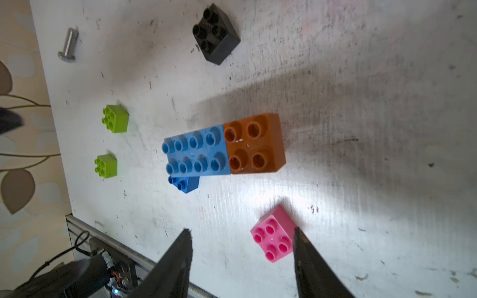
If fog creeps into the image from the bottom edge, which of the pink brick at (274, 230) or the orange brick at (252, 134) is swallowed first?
the pink brick

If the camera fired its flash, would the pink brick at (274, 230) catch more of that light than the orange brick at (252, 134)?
no

